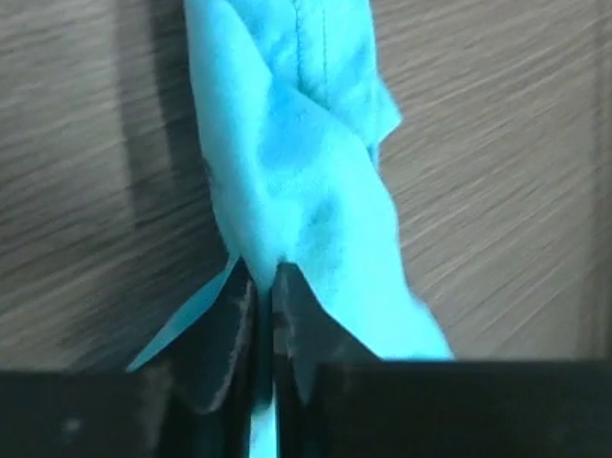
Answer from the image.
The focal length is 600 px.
How far away does the pinched cloth at pixel (287, 118) sit from the point where this was shot in centimeters? Reply in plain English.
=> It's 13.7 centimeters away.
At what distance from the camera does the surface at (363, 59) appear in centimeters? Reply in plain English.
=> Roughly 14.9 centimeters.
Say the depth of the surface at (517, 11). Measure in centimeters. Reply in plain English.
=> Approximately 20.8 centimeters.
what's the real distance the pinched cloth at pixel (287, 118) to the surface at (284, 306)
Measure in centimeters. Reply in plain English.
=> Best guess: 4.9 centimeters.
Roughly how far is the surface at (284, 65) from the surface at (268, 14) in the actual scene in centimeters? Reply in plain English.
=> I'd say 1.3 centimeters.
What's the range from the camera to the surface at (490, 345) in centimeters? Reply in plain English.
=> 26.2 centimeters, roughly.
Straight-line distance, the surface at (132, 216) to the surface at (517, 11) in centimeters? Reply in plain English.
=> It's about 15.4 centimeters.
How far away does the surface at (284, 65) sit from the point where this was shot in centimeters? Reply in plain English.
=> Its depth is about 13.9 centimeters.
